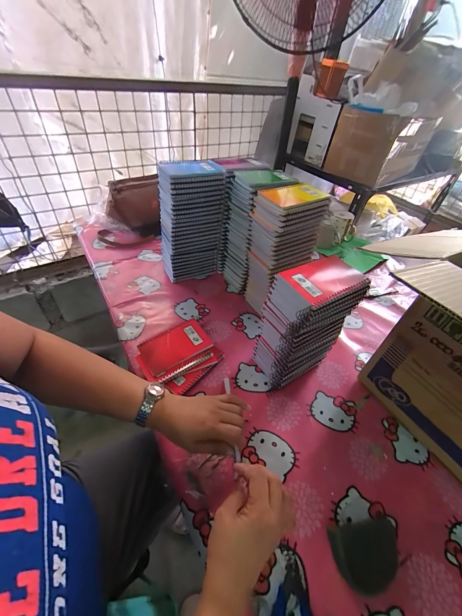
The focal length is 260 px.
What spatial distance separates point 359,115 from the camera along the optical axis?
858mm

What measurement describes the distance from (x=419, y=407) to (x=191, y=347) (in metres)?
0.42

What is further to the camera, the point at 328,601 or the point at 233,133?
the point at 233,133

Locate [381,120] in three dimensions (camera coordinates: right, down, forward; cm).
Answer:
(48.2, -59.8, 84.2)

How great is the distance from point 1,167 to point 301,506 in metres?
1.12

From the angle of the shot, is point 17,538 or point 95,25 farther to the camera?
point 95,25

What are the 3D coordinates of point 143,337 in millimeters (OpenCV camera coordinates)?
(-198, 67, 593)

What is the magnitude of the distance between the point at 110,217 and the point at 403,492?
1003 millimetres

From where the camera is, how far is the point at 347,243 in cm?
96.6

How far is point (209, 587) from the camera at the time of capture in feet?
0.83

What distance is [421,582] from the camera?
1.123 ft

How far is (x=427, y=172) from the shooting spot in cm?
114.1

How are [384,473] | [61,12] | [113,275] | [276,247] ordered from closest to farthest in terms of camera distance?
[384,473], [276,247], [113,275], [61,12]

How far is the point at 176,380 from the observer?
497mm

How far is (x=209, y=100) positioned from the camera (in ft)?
3.15

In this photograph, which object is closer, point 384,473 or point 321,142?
point 384,473

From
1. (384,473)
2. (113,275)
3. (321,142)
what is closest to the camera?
(384,473)

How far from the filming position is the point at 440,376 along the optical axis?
40.3 centimetres

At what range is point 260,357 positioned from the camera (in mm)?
551

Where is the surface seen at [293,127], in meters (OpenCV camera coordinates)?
(0.261, -0.752, 1.097)

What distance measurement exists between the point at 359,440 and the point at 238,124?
46.08 inches

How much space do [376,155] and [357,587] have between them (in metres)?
1.07

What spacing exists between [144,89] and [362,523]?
1.17m
